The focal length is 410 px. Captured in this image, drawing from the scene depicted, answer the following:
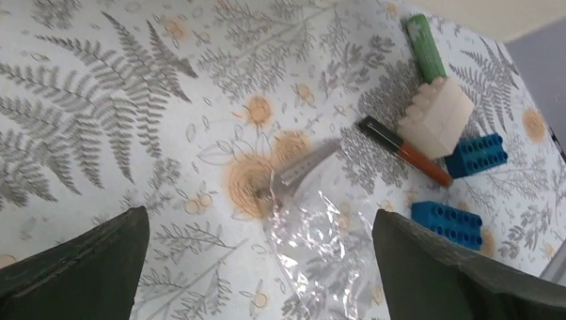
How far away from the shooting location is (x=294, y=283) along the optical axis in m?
0.281

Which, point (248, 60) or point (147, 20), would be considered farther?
point (248, 60)

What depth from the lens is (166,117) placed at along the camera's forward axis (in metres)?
0.262

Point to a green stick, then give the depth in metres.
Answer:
(427, 49), 0.386 metres

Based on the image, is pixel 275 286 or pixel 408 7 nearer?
pixel 275 286

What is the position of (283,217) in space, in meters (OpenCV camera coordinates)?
(0.000, 0.041, 0.287)

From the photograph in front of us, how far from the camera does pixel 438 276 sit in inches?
3.71

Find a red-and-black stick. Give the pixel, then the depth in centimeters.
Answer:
(404, 149), 34.9 centimeters

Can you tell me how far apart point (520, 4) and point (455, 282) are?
14.1 cm

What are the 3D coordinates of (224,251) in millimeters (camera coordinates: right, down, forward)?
(-39, 60, 261)

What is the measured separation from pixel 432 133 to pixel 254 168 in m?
0.156

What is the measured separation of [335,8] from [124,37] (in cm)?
18.6

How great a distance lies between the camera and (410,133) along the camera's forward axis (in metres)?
0.352

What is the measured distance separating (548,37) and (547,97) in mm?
80

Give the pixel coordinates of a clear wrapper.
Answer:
(327, 241)

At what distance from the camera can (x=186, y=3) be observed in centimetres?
28.8

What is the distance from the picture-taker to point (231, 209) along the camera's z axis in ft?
0.887

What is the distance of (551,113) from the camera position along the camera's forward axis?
55.5 cm

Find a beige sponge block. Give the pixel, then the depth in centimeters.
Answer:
(435, 116), 34.5 centimeters

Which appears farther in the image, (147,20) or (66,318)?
(147,20)

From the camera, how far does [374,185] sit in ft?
1.105
